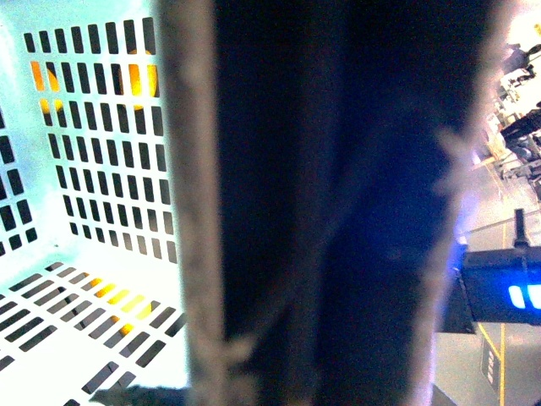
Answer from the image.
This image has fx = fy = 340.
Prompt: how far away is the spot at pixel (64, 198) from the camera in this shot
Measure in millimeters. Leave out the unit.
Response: 302

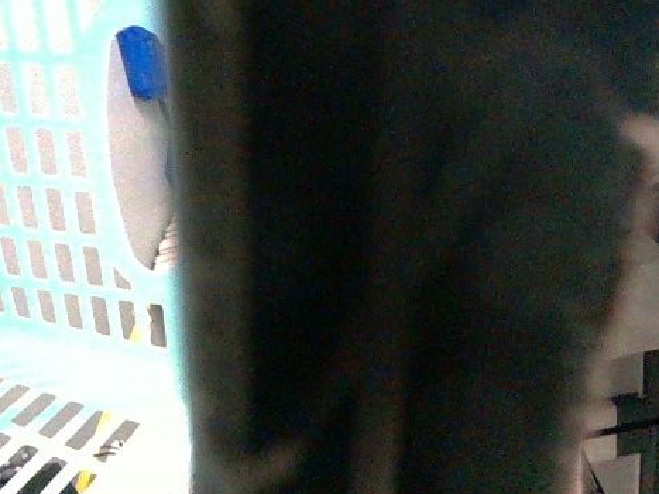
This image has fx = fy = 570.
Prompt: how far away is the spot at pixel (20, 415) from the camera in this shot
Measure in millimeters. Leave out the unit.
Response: 261

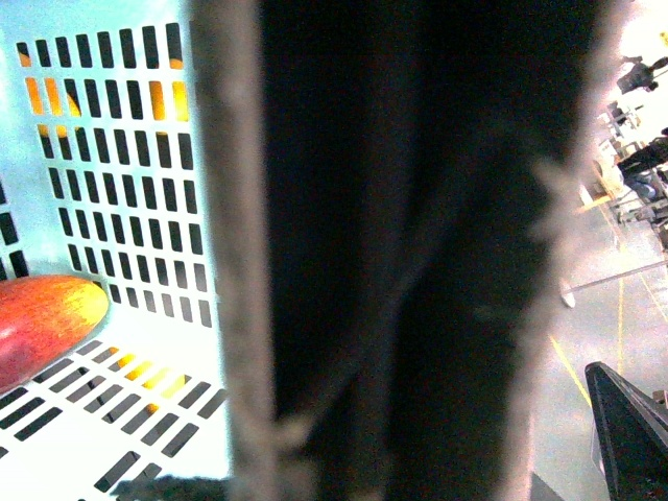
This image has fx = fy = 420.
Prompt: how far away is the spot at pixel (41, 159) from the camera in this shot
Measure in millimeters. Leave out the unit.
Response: 277

